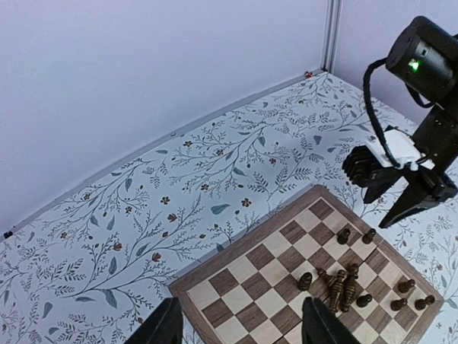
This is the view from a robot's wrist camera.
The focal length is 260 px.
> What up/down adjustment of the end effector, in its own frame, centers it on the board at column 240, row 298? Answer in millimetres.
183 mm down
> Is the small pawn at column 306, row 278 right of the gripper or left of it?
Right
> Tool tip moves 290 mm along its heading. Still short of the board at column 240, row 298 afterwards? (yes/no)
No
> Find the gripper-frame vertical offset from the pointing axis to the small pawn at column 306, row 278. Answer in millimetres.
155 mm down
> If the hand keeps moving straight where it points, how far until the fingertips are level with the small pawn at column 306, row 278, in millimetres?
157 mm
